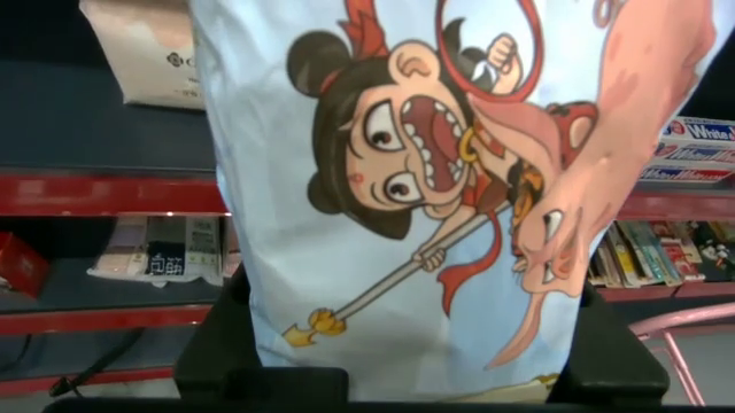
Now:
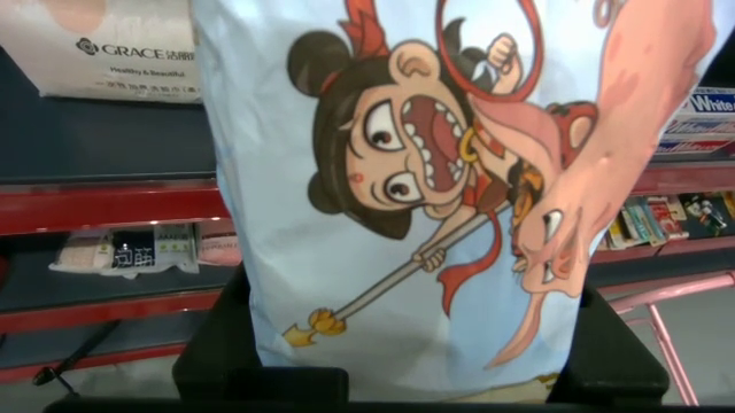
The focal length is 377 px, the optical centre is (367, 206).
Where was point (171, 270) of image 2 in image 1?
[198, 281]
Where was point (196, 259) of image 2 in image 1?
[222, 272]
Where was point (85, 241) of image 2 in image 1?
[122, 249]
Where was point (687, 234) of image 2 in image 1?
[703, 277]
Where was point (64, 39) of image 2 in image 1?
[158, 53]
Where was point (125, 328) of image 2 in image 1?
[141, 345]
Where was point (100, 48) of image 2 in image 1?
[184, 61]
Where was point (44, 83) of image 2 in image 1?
[130, 90]
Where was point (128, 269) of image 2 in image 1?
[159, 276]
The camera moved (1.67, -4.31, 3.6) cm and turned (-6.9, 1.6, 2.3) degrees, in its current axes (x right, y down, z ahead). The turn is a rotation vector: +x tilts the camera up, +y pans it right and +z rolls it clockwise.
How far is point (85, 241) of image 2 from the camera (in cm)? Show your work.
Same point in image 1: (122, 249)
Lens distortion: small
Without the rotation = (122, 249) rotated by (6.9, -1.6, -2.3) degrees = (110, 214)
Parallax in y = 214 − 241 = -27 px
Pixels from centre = 214 − 206 = 8 px
Depth = (focal length × move down − pixels from centre × move ahead) / parallax = (377 × (-4.31) − 8 × 3.6) / (-27) = (-1624.87 − 28.8) / (-27) = -1653.67 / (-27) = 61.2 cm
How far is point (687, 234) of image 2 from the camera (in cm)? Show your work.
Same point in image 1: (703, 277)
Lens distortion: small
Without the rotation = (703, 277) rotated by (6.9, -1.6, -2.3) degrees = (682, 217)
Parallax in y = 217 − 234 = -17 px
Pixels from centre = 217 − 206 = 11 px
Depth = (focal length × move down − pixels from centre × move ahead) / parallax = (377 × (-4.31) − 11 × 3.6) / (-17) = (-1624.87 − 39.6) / (-17) = -1664.47 / (-17) = 97.9 cm
